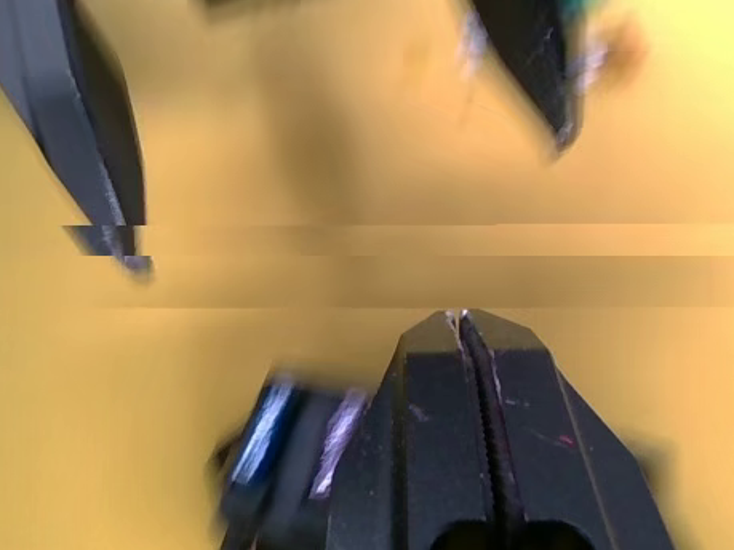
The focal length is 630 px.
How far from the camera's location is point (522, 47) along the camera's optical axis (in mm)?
117

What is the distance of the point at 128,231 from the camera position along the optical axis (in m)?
0.110

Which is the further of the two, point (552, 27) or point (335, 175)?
point (335, 175)

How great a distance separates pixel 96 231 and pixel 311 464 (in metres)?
0.061

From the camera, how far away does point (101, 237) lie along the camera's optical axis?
0.358ft

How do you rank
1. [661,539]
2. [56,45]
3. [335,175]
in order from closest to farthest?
[661,539] → [56,45] → [335,175]

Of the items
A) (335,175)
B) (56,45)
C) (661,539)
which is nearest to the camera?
(661,539)

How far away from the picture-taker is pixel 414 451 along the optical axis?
0.210 feet

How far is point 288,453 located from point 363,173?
0.325 ft

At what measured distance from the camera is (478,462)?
2.50 inches

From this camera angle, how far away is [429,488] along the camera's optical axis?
0.061 metres

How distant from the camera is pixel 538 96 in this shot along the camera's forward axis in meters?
0.115

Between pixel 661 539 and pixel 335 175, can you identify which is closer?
pixel 661 539

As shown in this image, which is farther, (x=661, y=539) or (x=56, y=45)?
(x=56, y=45)

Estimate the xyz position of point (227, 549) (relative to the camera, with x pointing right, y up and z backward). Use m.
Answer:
(-0.030, -0.059, -0.137)

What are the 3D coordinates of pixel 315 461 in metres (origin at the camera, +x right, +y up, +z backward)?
(-0.010, -0.038, -0.130)

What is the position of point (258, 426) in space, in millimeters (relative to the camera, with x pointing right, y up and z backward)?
(-23, -32, -135)

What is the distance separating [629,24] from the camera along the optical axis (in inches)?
8.99

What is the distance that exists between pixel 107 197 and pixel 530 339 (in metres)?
0.074

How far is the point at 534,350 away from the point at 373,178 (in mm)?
132

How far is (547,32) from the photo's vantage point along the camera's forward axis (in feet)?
0.379

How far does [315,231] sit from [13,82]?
9.2cm
